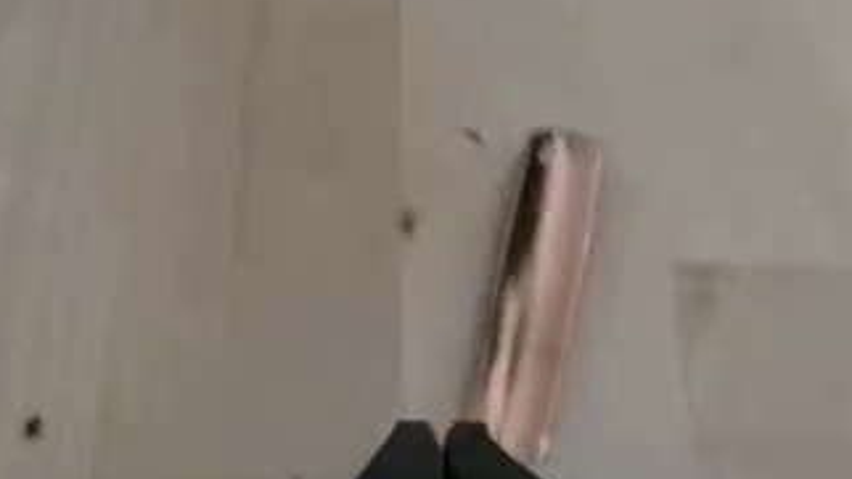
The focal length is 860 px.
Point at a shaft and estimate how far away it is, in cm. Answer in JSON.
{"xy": [509, 403], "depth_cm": 13.4}
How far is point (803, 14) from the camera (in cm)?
16.4
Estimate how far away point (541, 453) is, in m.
0.131
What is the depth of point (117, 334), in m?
0.135
